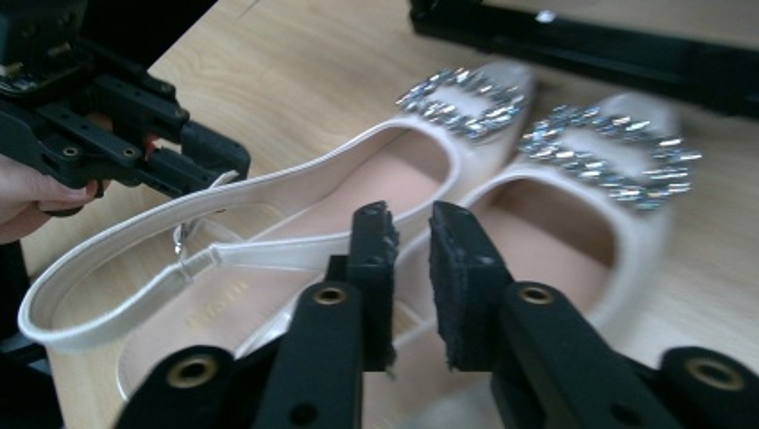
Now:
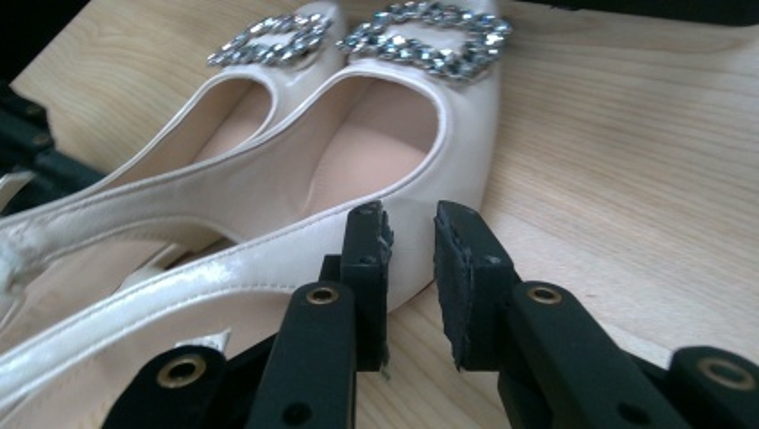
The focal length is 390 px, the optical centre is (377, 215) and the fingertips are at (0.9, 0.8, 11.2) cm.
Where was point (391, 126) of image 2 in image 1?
[553, 222]
